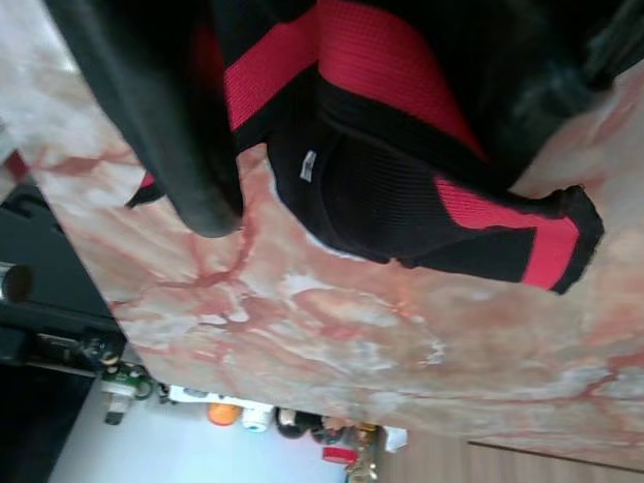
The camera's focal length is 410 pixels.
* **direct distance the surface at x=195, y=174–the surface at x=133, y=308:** 0.35 m
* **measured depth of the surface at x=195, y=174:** 0.06 m
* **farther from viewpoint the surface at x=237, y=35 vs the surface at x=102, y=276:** the surface at x=102, y=276
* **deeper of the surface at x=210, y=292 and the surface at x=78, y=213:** the surface at x=210, y=292
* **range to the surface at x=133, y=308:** 0.37 m
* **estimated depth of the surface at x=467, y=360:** 0.36 m
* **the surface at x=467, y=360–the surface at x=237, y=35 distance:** 0.34 m
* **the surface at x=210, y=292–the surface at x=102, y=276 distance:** 0.09 m
